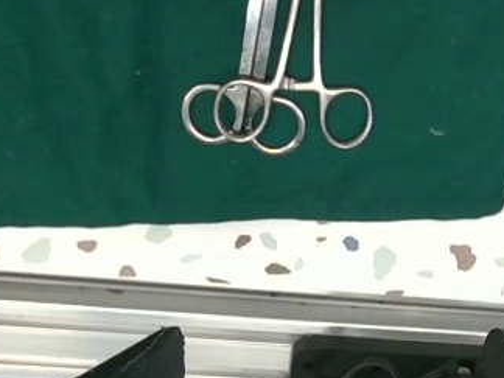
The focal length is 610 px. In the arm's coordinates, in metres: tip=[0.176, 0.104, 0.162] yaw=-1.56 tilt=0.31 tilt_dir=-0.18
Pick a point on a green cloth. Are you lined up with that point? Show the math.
Green cloth: at (49, 19)
Going straight down, the gripper lands at: (316, 128)
Gap right in the image ≈ -0.106 m
Gap up in the image ≈ 0.049 m
Image right, in the arm's axes = (cos(yaw), sin(yaw)) = (cos(-1.56), sin(-1.56)) = (0.011, -1.000)
Image up, in the arm's axes = (-sin(yaw), cos(yaw)) = (1.000, 0.011)
Move = gap right × image right + gap up × image up = -0.106 × (0.011, -1.000) + 0.049 × (1.000, 0.011) = (0.048, 0.107) m
Goal = tip + move = (0.176, 0.104) + (0.048, 0.107) = (0.224, 0.211) m
Length of the move = √(0.048² + 0.107²) = 0.117 m
Lined up (within 0.02 m)? 0.117 ≥ 0.02, so no
